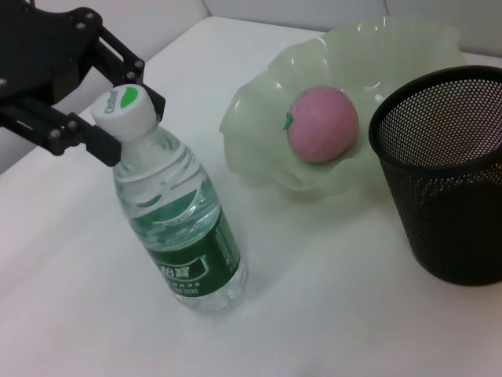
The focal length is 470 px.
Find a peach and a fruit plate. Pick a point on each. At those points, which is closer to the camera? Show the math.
Peach: at (322, 124), depth ~ 38.9 cm
Fruit plate: at (392, 55), depth ~ 44.1 cm
Depths: 38.9 < 44.1
Answer: peach
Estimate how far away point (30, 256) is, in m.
0.531
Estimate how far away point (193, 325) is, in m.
0.364
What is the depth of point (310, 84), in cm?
48.8
